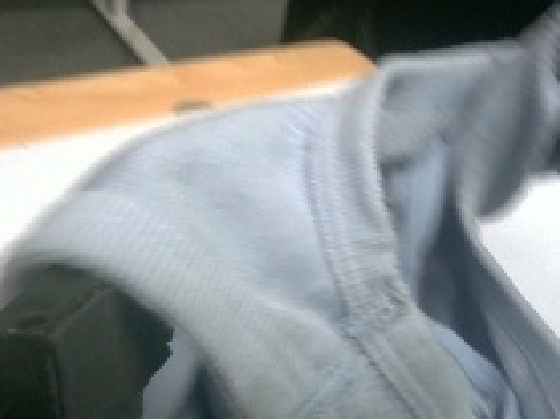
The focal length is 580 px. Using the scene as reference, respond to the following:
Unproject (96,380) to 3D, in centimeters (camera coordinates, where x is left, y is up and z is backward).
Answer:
(2.2, -2.1, -7.1)

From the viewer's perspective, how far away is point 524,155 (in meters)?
0.17

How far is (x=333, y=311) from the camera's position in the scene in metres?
0.09

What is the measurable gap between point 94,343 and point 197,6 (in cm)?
211.5

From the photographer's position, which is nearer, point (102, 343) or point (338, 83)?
point (102, 343)

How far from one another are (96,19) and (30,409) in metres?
1.93

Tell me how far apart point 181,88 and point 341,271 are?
18.27 inches

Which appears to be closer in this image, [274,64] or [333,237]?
[333,237]

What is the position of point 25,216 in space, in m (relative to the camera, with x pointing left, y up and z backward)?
(0.147, -0.004, -0.351)

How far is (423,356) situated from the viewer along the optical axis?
0.281 feet

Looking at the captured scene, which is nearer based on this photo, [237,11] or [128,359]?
[128,359]

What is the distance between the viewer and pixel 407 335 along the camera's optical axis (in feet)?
0.28

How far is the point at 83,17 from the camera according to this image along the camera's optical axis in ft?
5.96

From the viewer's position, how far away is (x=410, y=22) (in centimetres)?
139.2

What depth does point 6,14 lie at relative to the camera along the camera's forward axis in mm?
1736

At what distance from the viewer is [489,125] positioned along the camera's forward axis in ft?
0.55

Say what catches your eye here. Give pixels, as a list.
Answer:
- garment (343, 351)

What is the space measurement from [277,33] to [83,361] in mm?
2067
